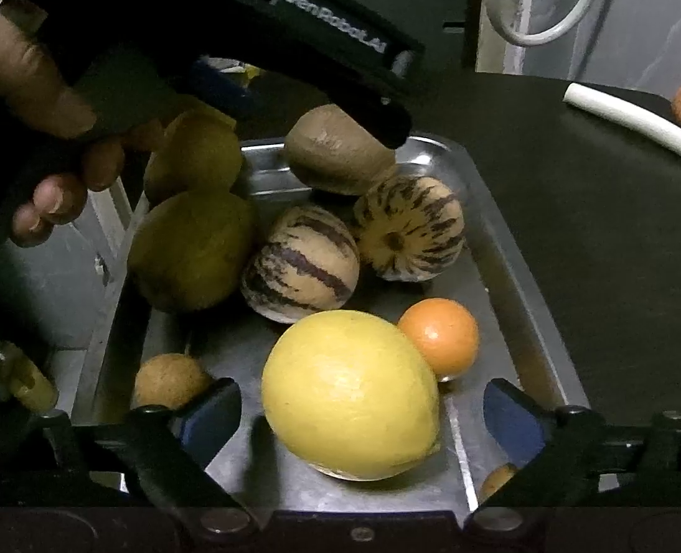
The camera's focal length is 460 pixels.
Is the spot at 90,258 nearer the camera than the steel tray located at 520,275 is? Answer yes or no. no
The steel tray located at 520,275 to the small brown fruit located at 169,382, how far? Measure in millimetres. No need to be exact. 161 mm
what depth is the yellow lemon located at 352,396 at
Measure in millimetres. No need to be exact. 129 mm
